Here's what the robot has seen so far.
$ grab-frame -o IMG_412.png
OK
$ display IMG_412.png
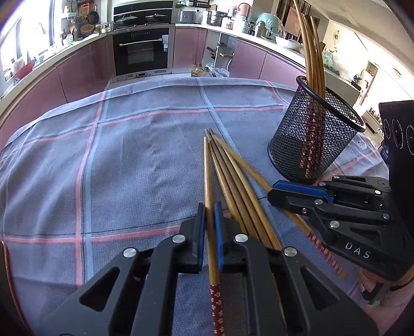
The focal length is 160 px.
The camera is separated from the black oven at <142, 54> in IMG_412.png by sixty-four inches.
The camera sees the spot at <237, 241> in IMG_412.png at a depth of three inches.
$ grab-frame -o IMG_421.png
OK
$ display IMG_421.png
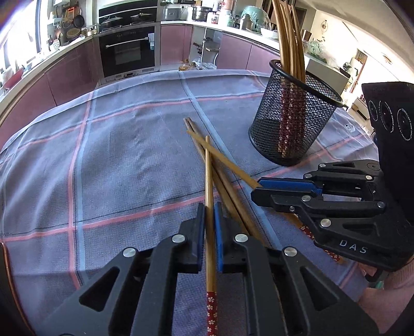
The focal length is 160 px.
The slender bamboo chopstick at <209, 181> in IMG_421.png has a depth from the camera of five inches.
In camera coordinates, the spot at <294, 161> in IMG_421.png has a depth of seven inches.
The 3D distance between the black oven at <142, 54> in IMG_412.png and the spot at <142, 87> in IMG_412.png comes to eighty-four inches.
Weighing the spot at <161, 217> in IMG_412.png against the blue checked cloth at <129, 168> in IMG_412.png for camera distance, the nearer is the spot at <161, 217> in IMG_412.png.
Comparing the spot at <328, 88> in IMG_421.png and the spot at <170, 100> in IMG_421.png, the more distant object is the spot at <170, 100> in IMG_421.png.
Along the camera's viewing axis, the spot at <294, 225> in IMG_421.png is five inches out.
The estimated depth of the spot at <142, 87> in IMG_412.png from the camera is nine inches.
